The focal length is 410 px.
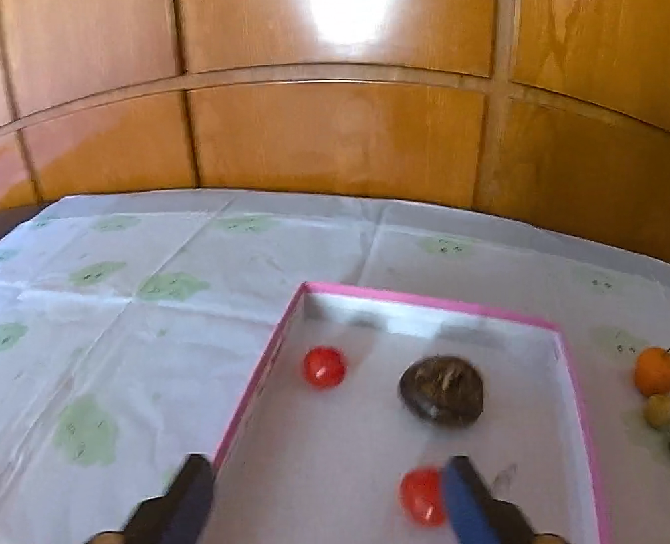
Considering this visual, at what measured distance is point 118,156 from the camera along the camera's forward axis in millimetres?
556

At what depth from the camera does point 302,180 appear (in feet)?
1.71

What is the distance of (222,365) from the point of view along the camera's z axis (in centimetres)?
26.1

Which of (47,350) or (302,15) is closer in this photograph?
(47,350)

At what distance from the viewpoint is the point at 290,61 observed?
44.0 centimetres

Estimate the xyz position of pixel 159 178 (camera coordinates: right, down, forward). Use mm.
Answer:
(-257, -148, 563)

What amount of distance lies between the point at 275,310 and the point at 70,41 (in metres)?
0.55

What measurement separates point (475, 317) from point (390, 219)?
193 millimetres

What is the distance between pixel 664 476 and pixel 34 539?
0.39m

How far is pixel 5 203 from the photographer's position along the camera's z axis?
65.8 centimetres

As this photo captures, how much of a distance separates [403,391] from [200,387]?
5.03 inches

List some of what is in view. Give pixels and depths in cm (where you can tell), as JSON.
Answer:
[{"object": "dark brown wrinkled fruit", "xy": [441, 389], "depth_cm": 21.0}, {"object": "shallow pink-rimmed white tray", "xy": [586, 420]}]

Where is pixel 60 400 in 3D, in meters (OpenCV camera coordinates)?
(-0.196, 0.082, 0.233)

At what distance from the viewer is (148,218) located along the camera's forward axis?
1.535 ft

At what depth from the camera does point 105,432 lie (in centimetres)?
21.3

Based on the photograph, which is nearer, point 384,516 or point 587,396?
point 384,516

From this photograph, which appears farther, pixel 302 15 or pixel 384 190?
pixel 384 190

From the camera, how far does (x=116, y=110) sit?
514 mm
